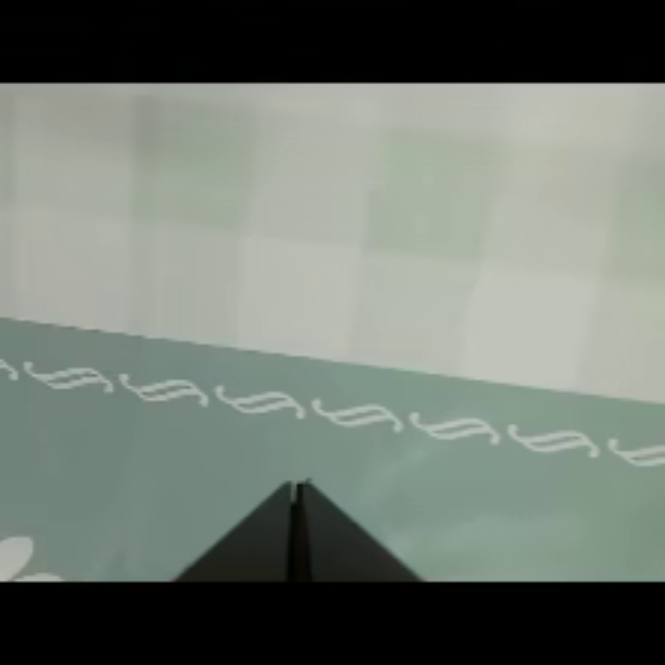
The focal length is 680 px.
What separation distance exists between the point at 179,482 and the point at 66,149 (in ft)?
0.413

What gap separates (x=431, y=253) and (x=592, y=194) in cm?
5.4

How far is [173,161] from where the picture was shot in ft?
0.738

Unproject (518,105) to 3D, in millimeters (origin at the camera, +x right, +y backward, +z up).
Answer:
(72, -213, 83)

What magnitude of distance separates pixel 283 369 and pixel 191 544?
0.272ft

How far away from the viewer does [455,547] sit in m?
0.264

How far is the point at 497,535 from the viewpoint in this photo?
0.261 meters

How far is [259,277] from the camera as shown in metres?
0.235

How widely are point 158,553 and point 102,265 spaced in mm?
117

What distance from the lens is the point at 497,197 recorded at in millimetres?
223

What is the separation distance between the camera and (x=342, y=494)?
260 millimetres

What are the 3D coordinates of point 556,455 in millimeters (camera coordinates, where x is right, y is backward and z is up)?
(98, -250, -32)

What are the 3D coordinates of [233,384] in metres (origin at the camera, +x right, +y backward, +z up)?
(-0.020, -0.248, -0.005)

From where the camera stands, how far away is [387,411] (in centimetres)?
24.8

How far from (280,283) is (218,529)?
0.102 metres

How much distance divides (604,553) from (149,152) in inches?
8.72

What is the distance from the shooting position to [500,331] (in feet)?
0.777

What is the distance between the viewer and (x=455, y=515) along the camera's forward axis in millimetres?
260
